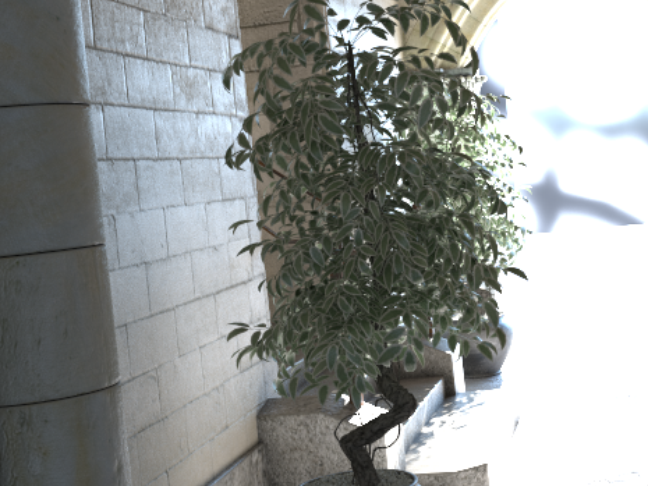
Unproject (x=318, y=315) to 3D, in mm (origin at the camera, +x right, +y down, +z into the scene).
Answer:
(-12, 185, 3181)

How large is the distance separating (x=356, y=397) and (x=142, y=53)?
110cm

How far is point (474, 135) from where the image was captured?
632 centimetres

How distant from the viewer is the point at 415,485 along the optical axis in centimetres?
321

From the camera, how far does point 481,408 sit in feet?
16.8

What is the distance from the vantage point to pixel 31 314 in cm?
197

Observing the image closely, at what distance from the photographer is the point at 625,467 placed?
436 cm

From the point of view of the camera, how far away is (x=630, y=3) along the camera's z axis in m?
8.93

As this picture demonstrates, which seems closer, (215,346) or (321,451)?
(215,346)

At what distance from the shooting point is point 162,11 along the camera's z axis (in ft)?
11.6

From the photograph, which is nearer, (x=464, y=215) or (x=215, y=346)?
(x=464, y=215)

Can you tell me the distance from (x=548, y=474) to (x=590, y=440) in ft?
1.64

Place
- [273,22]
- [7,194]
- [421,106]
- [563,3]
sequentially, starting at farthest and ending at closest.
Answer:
[563,3], [273,22], [421,106], [7,194]

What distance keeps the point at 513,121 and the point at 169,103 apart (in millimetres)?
5988

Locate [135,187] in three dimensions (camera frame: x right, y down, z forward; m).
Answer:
(-0.48, -0.15, 3.25)

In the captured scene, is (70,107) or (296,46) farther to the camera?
(296,46)

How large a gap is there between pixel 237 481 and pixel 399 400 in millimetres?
764

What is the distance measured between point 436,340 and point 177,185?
89 cm

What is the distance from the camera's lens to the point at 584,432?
4976 mm

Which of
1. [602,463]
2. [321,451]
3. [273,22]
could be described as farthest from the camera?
[273,22]

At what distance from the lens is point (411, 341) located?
3.24m

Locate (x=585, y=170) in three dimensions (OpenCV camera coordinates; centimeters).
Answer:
(196, -54, 910)

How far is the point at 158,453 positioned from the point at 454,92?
4.02 ft
